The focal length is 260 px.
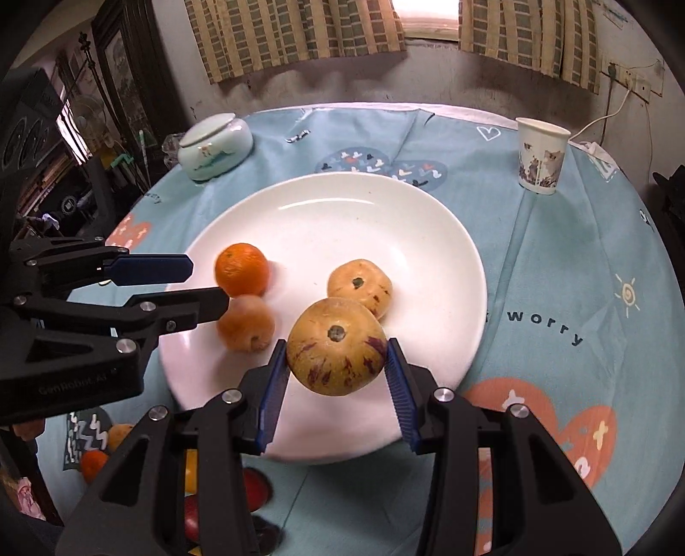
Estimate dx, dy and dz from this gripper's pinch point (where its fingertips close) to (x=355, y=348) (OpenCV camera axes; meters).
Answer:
(0.006, -0.009, -0.026)

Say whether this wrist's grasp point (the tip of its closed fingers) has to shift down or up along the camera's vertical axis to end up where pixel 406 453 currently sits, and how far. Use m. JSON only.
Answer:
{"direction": "down", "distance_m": 0.068}

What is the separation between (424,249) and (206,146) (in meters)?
0.354

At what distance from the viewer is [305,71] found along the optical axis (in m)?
0.816

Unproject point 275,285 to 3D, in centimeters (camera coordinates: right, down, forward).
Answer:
(-5.4, 0.5, 21.7)

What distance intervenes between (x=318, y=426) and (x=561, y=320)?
19.5cm

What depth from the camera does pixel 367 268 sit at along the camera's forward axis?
17.3 cm

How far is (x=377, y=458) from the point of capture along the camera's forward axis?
5.13 inches

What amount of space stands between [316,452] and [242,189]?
0.330m

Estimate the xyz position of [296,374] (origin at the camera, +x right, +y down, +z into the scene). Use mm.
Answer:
(-18, 40, 106)

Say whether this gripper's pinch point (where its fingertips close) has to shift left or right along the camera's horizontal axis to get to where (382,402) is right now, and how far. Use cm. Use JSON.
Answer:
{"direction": "right", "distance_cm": 2.4}

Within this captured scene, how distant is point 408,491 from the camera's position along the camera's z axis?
0.374 ft

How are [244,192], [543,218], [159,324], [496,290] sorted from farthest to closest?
[244,192], [543,218], [496,290], [159,324]

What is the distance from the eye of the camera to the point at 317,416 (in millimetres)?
148

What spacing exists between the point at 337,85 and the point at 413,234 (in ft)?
3.144

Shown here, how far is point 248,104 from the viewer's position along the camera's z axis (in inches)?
40.06

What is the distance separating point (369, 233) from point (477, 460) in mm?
205

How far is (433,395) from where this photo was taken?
0.245 feet

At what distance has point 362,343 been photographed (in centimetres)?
10.5

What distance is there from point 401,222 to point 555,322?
6.24 inches

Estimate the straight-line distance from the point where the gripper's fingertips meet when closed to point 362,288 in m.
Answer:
0.050

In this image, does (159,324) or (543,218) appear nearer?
(159,324)

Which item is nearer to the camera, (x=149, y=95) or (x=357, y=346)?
(x=357, y=346)

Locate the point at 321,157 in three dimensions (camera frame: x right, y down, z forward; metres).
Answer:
(-0.026, -0.174, 0.346)

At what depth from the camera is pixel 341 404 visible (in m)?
0.151

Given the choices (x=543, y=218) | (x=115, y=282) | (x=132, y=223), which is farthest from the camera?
(x=132, y=223)

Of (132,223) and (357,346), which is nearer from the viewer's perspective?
(357,346)
